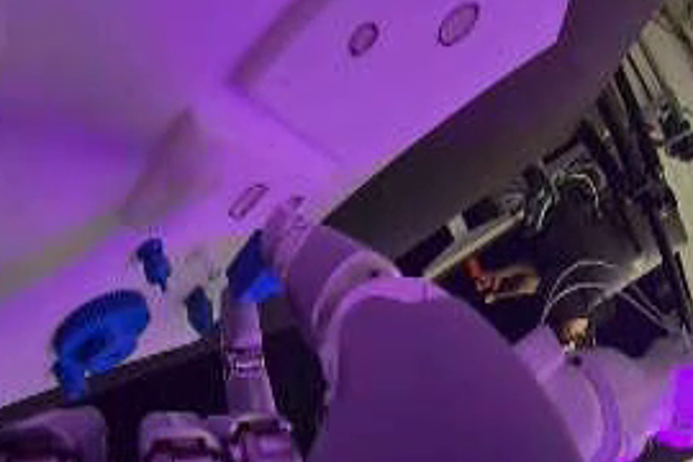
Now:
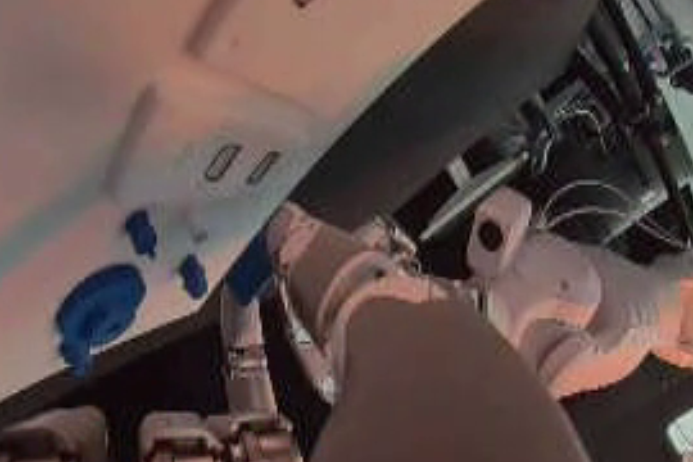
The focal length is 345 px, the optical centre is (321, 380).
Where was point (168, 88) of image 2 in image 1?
[205, 117]
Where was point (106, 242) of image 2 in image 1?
[115, 268]
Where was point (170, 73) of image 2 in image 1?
[210, 102]
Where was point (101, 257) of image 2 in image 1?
[108, 283]
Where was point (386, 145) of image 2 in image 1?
[399, 198]
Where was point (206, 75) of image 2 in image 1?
[246, 110]
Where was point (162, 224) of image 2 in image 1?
[177, 255]
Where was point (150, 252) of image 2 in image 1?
[160, 282]
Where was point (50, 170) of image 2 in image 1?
[66, 185]
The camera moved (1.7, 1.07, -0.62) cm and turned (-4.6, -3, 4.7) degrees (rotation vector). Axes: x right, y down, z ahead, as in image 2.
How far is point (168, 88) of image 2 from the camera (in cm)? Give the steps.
Same point in image 1: (205, 117)
Lens distortion: too large to triangulate
Estimated depth ≈ 10.8 cm
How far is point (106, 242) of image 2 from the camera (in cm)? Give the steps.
Same point in image 1: (115, 268)
Lens distortion: too large to triangulate
Estimated depth ≈ 16.3 cm
